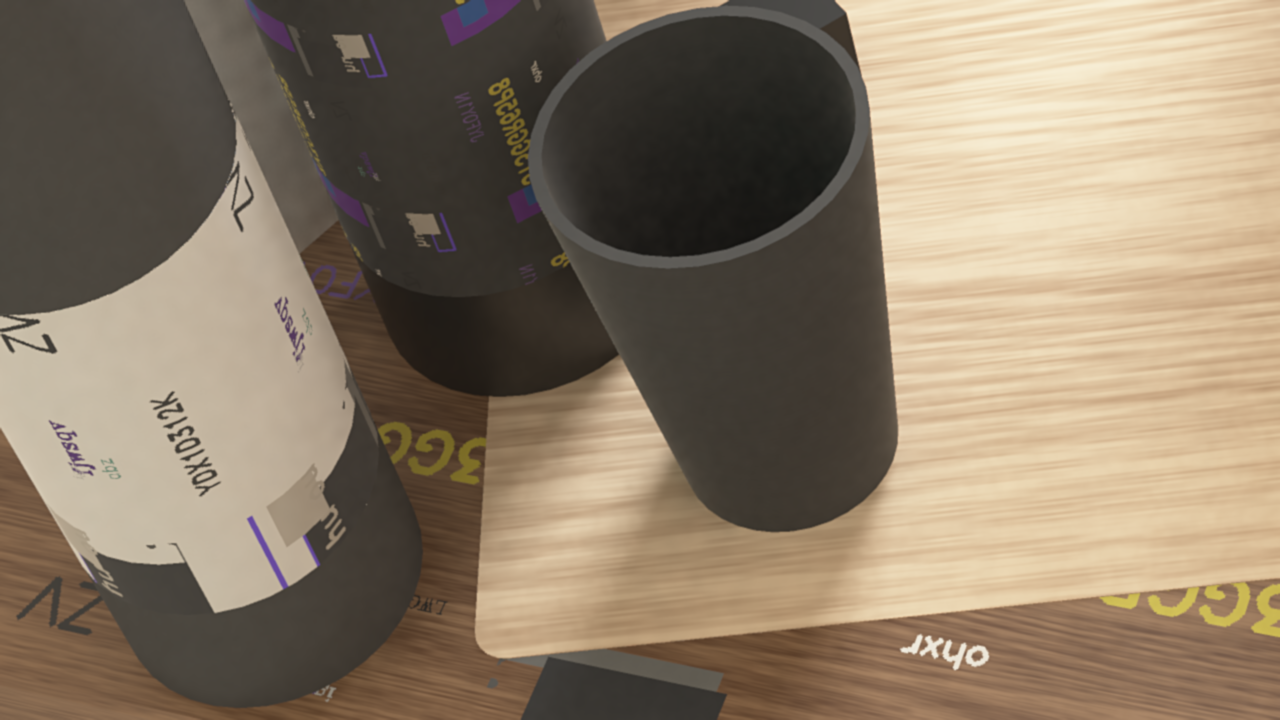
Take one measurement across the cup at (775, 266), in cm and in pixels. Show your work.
Real span ≈ 6.8 cm
Opposite edges: (582, 284), (882, 257)
Span in the image = √((882 − 582)² + (284 − 257)²) = 301 px
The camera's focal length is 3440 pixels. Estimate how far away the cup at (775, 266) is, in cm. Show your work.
Distance from the camera = focal length × real span / span in the image = 3440 × 6.8 / 301 = 77.7 cm
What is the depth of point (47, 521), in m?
0.865
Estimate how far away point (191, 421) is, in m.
0.735
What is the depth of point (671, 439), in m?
0.798
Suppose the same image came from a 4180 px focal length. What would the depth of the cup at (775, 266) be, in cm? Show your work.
Distance from the camera = focal length × real span / span in the image = 4180 × 6.8 / 301 = 94.4 cm
